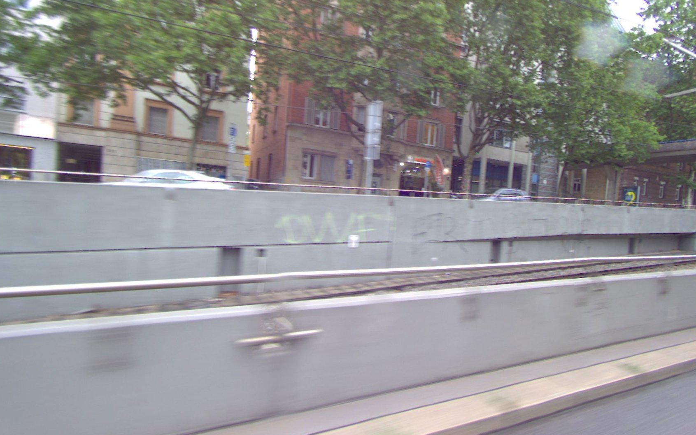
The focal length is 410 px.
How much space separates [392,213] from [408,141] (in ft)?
72.3

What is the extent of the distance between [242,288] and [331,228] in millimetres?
3039

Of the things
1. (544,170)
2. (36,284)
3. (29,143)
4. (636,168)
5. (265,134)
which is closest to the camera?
(36,284)

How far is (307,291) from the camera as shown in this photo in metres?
11.1

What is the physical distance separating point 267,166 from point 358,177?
11.5 m

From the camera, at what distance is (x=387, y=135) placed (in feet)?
91.1

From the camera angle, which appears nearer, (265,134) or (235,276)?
(235,276)

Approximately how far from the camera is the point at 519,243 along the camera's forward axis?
16.4 m

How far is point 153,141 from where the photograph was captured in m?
26.1

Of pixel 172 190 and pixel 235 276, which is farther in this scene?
pixel 235 276

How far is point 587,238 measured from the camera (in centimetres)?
1887

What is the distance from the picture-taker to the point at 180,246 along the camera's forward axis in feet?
33.2

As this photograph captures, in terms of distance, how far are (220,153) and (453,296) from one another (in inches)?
836

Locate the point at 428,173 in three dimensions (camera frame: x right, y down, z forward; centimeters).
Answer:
(717, -373, 3604)

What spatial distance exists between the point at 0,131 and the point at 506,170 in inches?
1517

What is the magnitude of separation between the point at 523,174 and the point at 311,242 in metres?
34.3

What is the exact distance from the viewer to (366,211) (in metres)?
12.7

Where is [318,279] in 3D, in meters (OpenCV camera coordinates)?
(-0.88, 1.78, 12.10)

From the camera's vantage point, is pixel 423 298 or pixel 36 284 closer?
pixel 36 284

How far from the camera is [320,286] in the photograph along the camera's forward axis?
11809mm

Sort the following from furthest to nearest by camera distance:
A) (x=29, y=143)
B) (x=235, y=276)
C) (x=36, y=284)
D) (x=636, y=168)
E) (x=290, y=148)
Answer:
1. (x=636, y=168)
2. (x=290, y=148)
3. (x=29, y=143)
4. (x=235, y=276)
5. (x=36, y=284)

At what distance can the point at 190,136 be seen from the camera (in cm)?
2703

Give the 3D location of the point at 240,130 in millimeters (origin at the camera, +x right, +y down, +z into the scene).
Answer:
(-7529, -5865, 28552)
